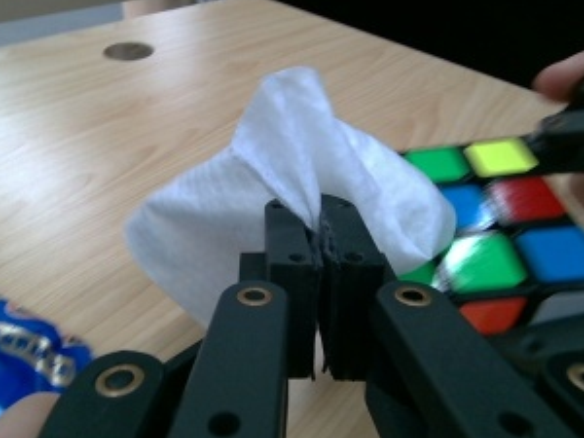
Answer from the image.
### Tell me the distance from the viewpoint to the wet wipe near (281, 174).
10.7 cm or so.

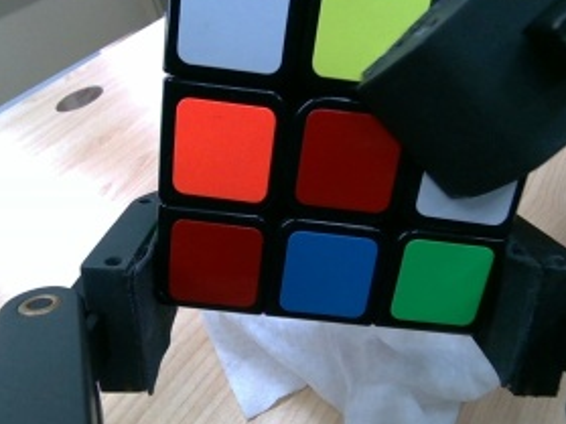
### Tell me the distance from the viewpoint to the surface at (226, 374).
17.4 cm or so.

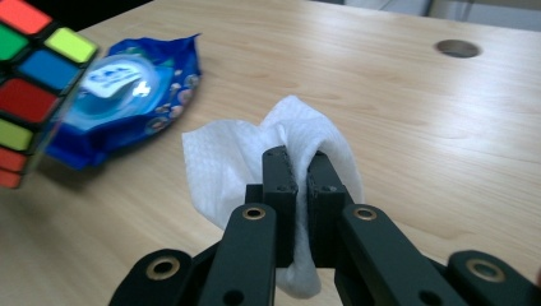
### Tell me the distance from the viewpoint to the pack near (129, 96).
27.5 cm or so.

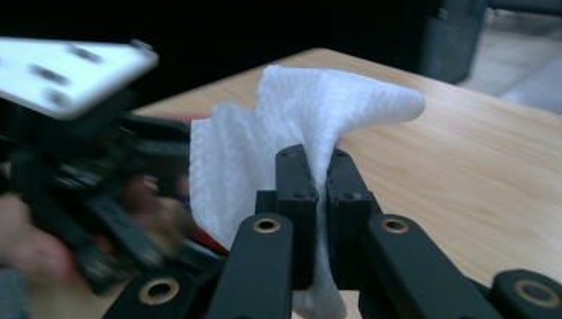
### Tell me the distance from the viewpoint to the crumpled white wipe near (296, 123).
12.8 cm or so.

